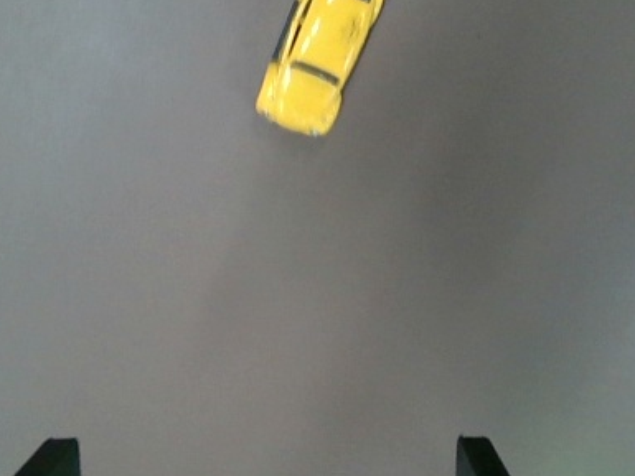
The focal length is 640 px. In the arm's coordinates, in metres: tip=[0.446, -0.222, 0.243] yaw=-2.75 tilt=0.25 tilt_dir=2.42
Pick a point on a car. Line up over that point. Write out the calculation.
Car: pixel (322, 61)
Spot straight below the gripper: (248, 188)
Gap right in the image ~ 0.043 m
Gap up in the image ~ 0.078 m
Image right, in the arm's axes = (cos(yaw), sin(yaw)) = (cos(-2.75), sin(-2.75)) = (-0.924, -0.382)
Image up, in the arm's axes = (-sin(yaw), cos(yaw)) = (0.382, -0.924)
Move = gap right * image right + gap up * image up = 0.043 * (-0.924, -0.382) + 0.078 * (0.382, -0.924) = (-0.010, -0.088) m
Target = tip + move = (0.446, -0.222) + (-0.010, -0.088) = (0.436, -0.310) m
Distance to move = sqrt((-0.010)**2 + (-0.088)**2) = 0.089 m
Lined up before moving (within 0.02 m)? 0.089 >= 0.02, so no
